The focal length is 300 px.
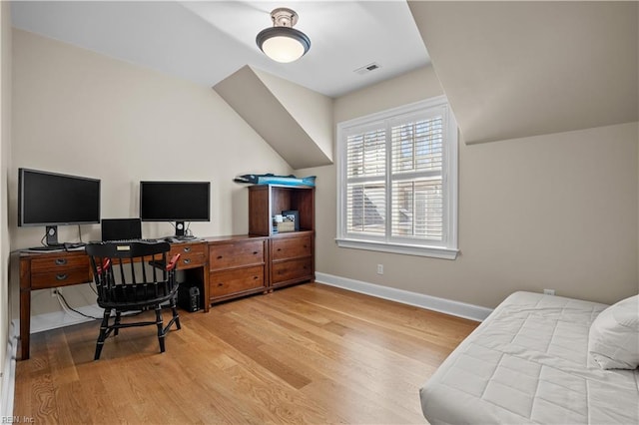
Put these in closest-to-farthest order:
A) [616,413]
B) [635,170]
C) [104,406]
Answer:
1. [616,413]
2. [104,406]
3. [635,170]

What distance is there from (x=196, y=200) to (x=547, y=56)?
3.25 meters

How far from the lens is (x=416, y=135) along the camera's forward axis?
3316 mm

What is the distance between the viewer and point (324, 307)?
3.25 m

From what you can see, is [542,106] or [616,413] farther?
[542,106]

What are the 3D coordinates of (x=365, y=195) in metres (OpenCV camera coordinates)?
(0.59, -0.22, 3.82)

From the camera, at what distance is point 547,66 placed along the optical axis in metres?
2.04

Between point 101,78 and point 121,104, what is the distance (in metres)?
0.27

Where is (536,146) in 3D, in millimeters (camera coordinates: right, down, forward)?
(1846, -564, 2561)

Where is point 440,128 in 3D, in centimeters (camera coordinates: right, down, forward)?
(126, -87, 312)

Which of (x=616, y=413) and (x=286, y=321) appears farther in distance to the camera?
(x=286, y=321)

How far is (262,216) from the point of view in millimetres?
3848

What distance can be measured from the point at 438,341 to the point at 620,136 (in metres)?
2.05

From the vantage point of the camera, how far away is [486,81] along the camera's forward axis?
2311mm

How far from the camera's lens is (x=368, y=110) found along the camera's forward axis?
12.3ft

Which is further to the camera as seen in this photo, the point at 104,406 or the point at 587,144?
the point at 587,144

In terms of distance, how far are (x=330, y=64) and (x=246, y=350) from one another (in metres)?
2.87

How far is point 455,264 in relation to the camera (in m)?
3.04

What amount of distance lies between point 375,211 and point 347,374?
212 centimetres

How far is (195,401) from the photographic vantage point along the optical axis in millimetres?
1710

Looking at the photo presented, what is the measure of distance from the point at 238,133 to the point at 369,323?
2.88 m

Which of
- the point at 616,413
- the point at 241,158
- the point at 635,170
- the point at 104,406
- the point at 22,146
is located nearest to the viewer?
the point at 616,413

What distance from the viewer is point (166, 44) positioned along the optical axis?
9.25ft
